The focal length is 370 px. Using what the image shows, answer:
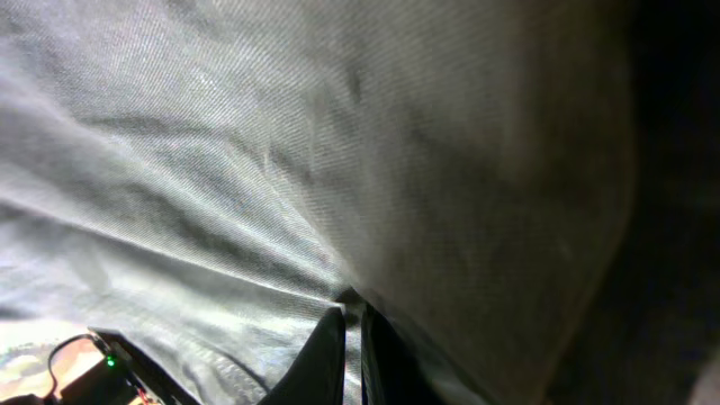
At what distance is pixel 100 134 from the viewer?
4.59 inches

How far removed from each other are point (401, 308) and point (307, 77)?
2.25 inches

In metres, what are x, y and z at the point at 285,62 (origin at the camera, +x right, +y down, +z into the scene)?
(-0.014, -0.027, 0.072)

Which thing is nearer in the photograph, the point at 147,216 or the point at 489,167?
the point at 489,167

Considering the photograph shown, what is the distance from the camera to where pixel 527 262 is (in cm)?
6.9

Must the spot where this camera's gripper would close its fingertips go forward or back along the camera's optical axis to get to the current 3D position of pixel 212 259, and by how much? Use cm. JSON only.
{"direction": "forward", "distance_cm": 2.8}

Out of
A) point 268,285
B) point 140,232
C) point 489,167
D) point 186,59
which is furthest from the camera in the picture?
point 140,232

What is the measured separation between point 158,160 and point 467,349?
102mm

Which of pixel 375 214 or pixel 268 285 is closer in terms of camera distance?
pixel 375 214

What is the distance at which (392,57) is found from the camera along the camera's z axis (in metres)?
0.06

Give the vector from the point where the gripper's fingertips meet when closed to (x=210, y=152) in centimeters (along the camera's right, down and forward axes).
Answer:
(-3.9, -4.8, 0.3)

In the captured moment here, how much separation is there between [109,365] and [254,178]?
48.0 centimetres

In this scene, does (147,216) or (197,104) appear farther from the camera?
(147,216)

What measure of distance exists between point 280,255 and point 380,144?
0.162 feet

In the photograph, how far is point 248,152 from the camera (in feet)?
0.30

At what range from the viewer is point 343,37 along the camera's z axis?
2.48 inches

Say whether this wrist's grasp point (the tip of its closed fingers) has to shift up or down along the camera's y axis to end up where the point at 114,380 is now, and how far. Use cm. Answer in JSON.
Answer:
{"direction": "down", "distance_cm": 17.6}

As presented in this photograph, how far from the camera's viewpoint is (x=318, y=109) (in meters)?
0.07

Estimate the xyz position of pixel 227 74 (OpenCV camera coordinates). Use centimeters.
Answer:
(-2.9, -2.8, 8.1)

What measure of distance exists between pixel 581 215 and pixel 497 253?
0.054 ft

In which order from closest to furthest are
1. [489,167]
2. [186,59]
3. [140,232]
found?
[489,167] → [186,59] → [140,232]

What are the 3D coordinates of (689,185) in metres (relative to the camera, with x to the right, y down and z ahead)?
(0.046, -0.002, 0.051)

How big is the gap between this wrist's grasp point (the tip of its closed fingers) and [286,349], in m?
0.04

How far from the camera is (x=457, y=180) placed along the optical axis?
67mm

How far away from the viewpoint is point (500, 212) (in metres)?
0.07

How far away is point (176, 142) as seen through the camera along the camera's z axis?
103mm

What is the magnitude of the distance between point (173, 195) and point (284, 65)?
0.07m
